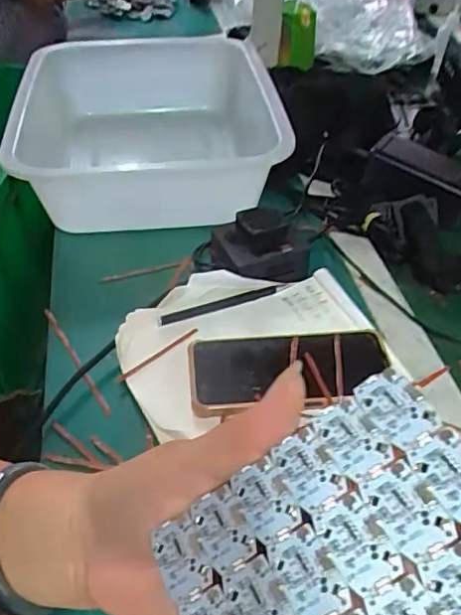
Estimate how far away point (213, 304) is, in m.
0.52
